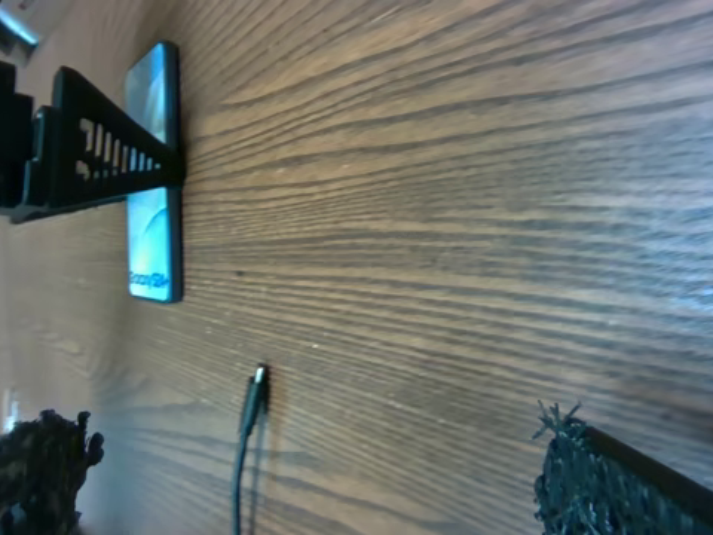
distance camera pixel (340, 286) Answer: 18.3 centimetres.
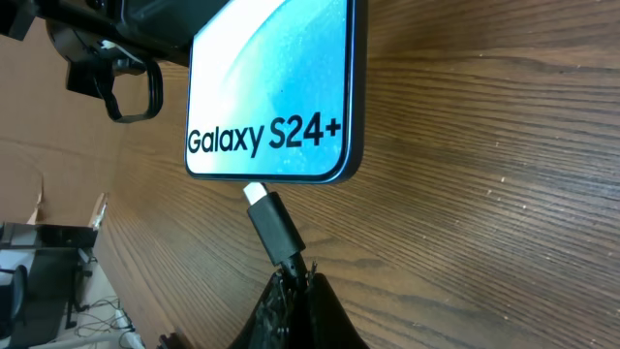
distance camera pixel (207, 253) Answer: 38.6 centimetres.
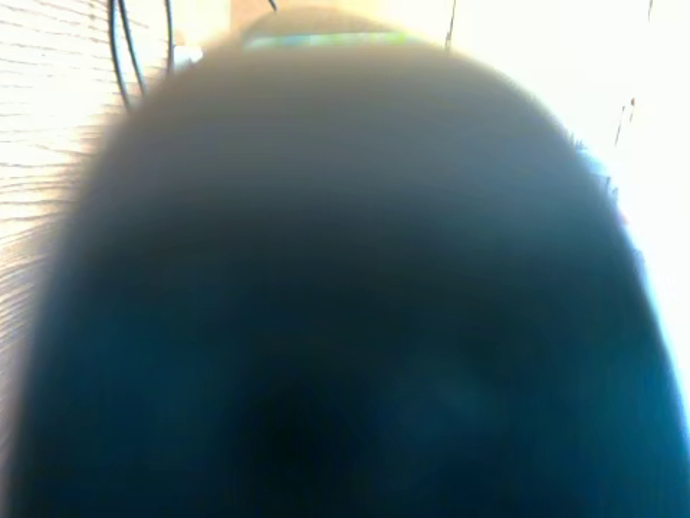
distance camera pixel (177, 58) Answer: 56.1 centimetres.
